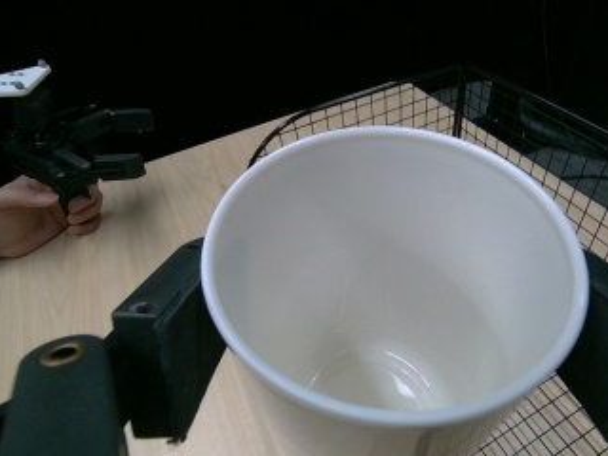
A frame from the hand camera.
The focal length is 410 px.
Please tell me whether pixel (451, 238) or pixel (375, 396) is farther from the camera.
Pixel (375, 396), by depth.
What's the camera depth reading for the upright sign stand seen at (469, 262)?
I don't see any upright sign stand in this image.
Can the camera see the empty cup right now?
Yes.
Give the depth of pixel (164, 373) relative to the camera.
Approximately 66 millimeters.
